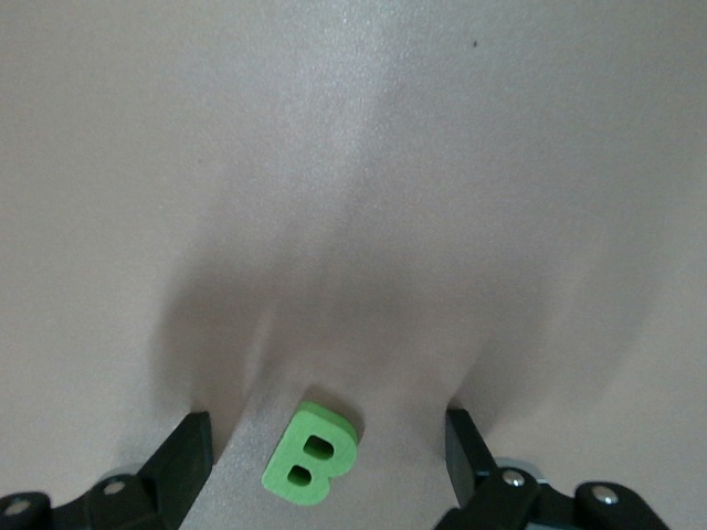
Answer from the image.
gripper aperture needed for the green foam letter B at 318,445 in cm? 2.4 centimetres
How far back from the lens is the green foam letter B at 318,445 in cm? 14.4 centimetres
